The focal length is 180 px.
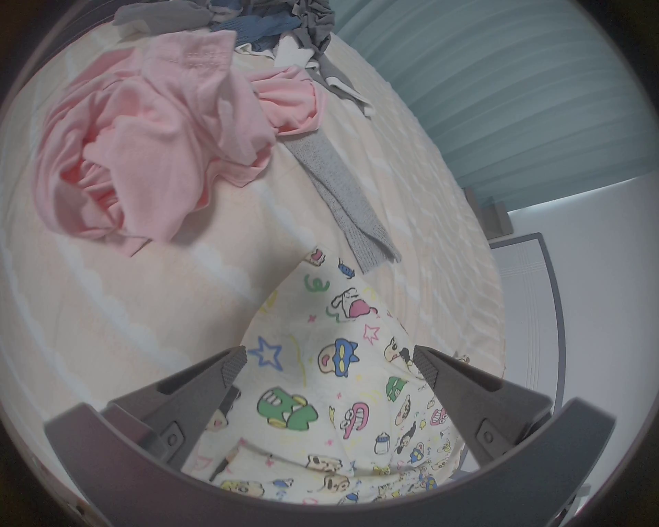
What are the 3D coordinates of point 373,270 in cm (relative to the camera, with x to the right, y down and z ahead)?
(5.9, 0.8, 22.9)

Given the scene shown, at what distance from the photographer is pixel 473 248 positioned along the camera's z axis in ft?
2.102

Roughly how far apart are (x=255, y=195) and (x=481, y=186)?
1659mm

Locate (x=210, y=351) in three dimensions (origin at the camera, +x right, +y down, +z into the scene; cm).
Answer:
(-8.8, 6.6, 10.9)

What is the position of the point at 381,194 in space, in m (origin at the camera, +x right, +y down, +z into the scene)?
(0.085, -0.115, 0.274)

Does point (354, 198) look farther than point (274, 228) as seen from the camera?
Yes

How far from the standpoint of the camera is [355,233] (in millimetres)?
217

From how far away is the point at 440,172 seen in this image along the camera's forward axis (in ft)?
2.030

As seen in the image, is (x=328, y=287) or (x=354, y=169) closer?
(x=328, y=287)

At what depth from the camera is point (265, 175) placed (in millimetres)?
159

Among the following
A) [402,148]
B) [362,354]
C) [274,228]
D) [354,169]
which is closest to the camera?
[274,228]

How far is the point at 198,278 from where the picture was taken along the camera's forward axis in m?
0.115

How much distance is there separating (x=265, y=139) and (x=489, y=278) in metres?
0.907

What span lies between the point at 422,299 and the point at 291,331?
25.5 cm

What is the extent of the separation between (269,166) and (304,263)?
10.9 centimetres

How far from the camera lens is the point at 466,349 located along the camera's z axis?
432 millimetres

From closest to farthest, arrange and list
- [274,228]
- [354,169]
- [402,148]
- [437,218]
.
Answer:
[274,228] < [354,169] < [402,148] < [437,218]

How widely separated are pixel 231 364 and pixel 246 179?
0.144 meters

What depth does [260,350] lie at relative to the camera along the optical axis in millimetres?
117

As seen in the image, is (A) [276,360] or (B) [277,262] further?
(B) [277,262]

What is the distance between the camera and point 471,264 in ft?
1.941

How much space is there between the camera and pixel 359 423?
0.161 metres

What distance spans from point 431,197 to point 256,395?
0.566 m
